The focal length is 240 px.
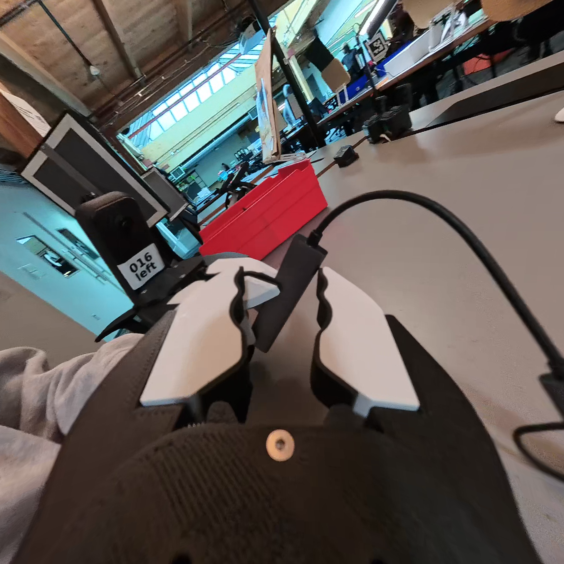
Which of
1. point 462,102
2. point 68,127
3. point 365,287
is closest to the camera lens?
point 365,287

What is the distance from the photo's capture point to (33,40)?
9.756 feet

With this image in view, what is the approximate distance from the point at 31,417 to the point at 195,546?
0.396 m

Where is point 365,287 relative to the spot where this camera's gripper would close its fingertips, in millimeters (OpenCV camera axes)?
(93, 14, 117)

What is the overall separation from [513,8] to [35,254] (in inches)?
207.90

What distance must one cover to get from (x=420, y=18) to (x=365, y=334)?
2.322 meters

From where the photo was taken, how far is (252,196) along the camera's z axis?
64.1 centimetres

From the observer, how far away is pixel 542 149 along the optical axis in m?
0.260

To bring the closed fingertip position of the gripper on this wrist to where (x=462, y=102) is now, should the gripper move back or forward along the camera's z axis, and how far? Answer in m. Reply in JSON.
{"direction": "forward", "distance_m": 0.360}

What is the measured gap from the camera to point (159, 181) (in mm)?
1610

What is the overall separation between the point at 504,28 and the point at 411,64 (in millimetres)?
540

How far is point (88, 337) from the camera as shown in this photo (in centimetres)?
342.6

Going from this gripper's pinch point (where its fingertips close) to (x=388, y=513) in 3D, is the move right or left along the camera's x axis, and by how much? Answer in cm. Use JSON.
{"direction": "right", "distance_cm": 1.9}

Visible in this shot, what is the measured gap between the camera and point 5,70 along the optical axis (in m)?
3.044

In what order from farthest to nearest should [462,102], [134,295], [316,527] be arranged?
[462,102] > [134,295] > [316,527]

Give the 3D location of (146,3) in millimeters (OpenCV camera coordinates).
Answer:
(-2052, -4222, 3590)

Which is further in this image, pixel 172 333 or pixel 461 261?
pixel 461 261

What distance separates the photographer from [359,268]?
29.4 centimetres

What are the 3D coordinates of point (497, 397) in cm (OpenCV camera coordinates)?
(12.2, 6.5, 13.4)

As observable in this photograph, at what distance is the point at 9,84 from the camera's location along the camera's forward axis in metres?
3.228

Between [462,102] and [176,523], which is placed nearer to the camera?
[176,523]

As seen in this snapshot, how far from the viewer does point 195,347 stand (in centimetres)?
7.7

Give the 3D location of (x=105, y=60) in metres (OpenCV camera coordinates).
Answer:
(-2.998, -3.757, 4.022)

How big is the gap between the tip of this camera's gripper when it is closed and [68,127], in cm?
79.1

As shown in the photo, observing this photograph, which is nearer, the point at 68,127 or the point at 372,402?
the point at 372,402

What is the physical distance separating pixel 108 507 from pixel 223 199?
7.957 feet

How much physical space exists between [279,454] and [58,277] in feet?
16.592
